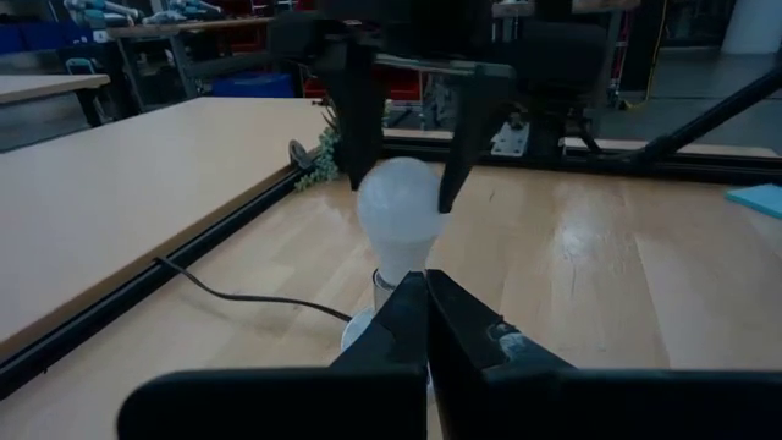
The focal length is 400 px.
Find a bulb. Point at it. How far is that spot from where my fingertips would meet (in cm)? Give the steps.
Where the fingertips would meet: at (430, 293), depth ≈ 11.0 cm
Bulb: at (403, 221), depth ≈ 22.2 cm
Ahead = object depth − fingertip depth = 22.2 − 11.0 = 11.2 cm
Right of the fingertips ≈ -0.4 cm
Down from the fingertips ≈ -2.0 cm
Total distance = √(ahead² + right² + down²) = √(11.2² + (-0.4)² + (-2.0)²) = 11.4 cm
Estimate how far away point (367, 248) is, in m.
0.453
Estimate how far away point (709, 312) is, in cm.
33.3
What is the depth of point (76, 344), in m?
0.343
